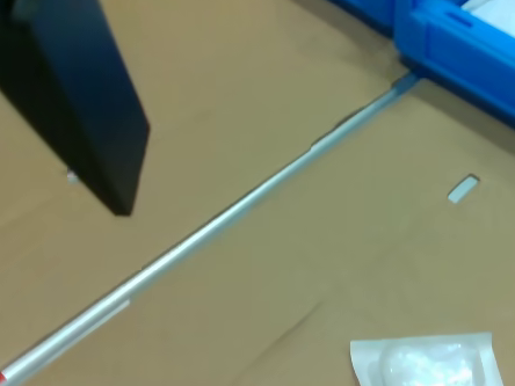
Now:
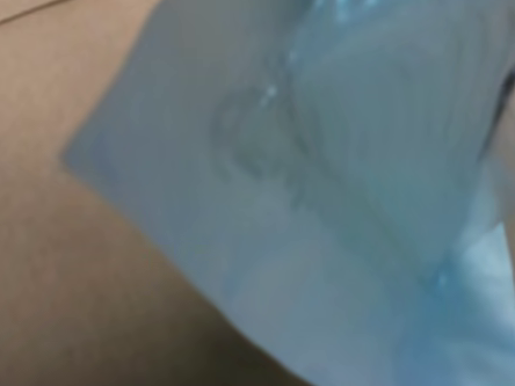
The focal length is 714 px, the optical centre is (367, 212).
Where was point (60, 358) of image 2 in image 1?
out of view
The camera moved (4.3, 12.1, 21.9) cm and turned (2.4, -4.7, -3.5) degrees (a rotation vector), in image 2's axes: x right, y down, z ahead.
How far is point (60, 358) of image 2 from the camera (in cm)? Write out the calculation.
In image 1: out of view, so can't triangulate
Depth by eye ≈ 9.5 cm
